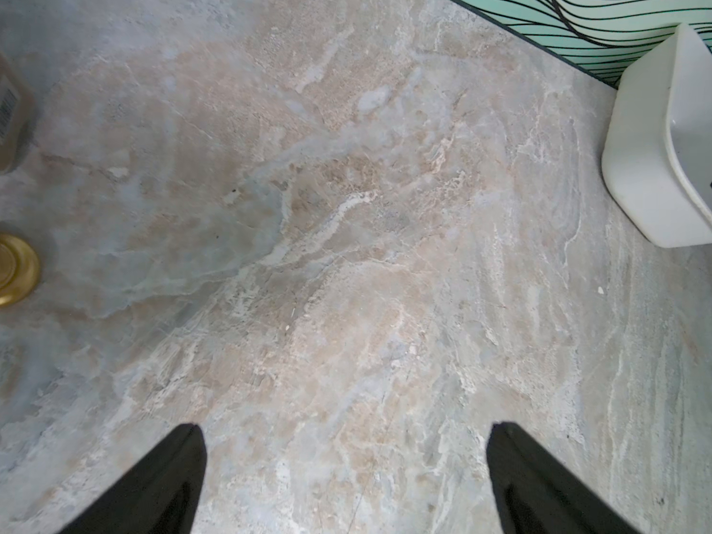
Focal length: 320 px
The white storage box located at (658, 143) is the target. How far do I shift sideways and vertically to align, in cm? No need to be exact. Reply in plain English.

You'd go 31 cm right and 4 cm up.

